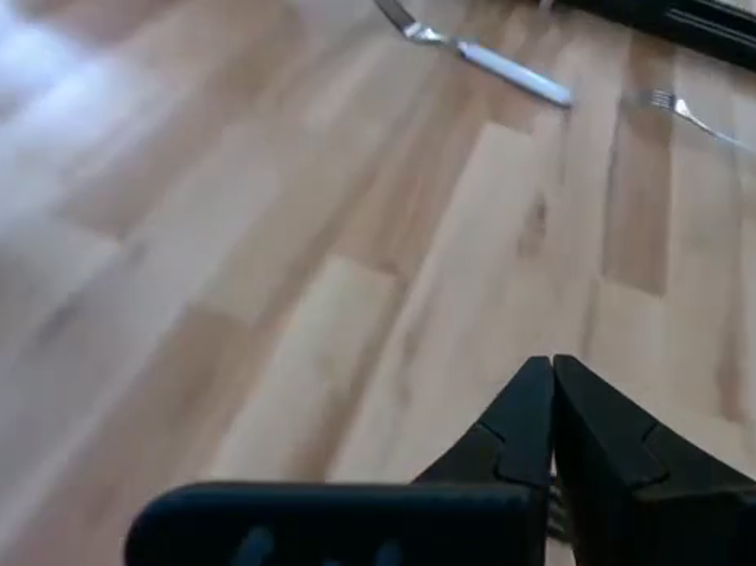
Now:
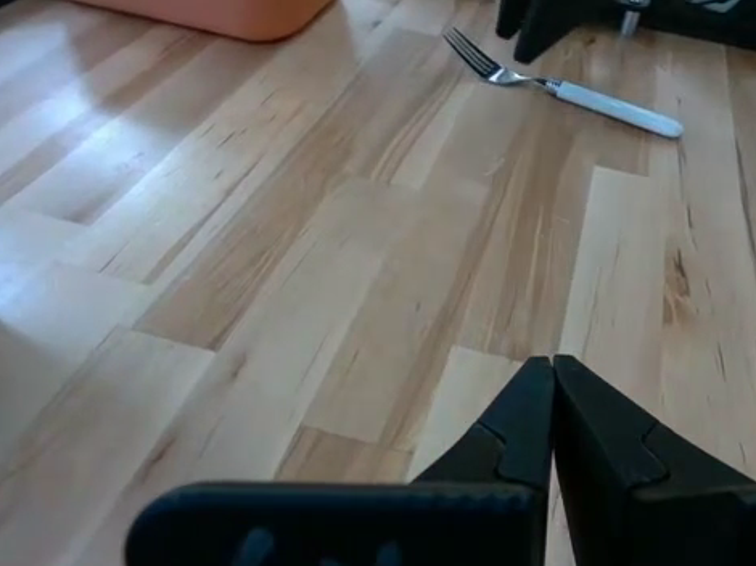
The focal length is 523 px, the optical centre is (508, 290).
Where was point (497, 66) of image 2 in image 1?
[413, 21]
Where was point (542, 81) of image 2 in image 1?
[455, 42]
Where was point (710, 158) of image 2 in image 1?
[591, 126]
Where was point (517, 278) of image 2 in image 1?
[397, 207]
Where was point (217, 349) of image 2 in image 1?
[123, 238]
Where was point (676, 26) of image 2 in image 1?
[590, 5]
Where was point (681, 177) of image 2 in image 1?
[561, 139]
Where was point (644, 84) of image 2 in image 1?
[548, 55]
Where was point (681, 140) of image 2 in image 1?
[569, 108]
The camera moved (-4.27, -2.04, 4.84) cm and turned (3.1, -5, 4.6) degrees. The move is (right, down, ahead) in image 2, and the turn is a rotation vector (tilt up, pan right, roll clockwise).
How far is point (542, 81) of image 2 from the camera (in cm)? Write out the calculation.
Same point in image 1: (455, 42)
Lens distortion: small
With the camera's turn undone = (455, 42) rotated by (-3.1, 5, -4.6) degrees = (483, 80)
Parallax in x = 483 - 542 = -59 px
Pixels from centre = 483 - 508 = -25 px
Depth = (focal length · move right - pixels from centre · move ahead) / parallax = (523 · (-4.27) - (-25) · 4.84) / (-59) = (-2233.21 - (-121)) / (-59) = -2112.21 / (-59) = 35.8 cm
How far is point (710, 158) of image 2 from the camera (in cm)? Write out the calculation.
Same point in image 1: (591, 126)
Lens distortion: small
With the camera's turn undone = (591, 126) rotated by (-3.1, 5, -4.6) degrees = (624, 146)
Parallax in x = 624 - 710 = -86 px
Pixels from centre = 624 - 508 = 116 px
Depth = (focal length · move right - pixels from centre · move ahead) / parallax = (523 · (-4.27) - 116 · 4.84) / (-86) = (-2233.21 - 561.44) / (-86) = -2794.65 / (-86) = 32.5 cm
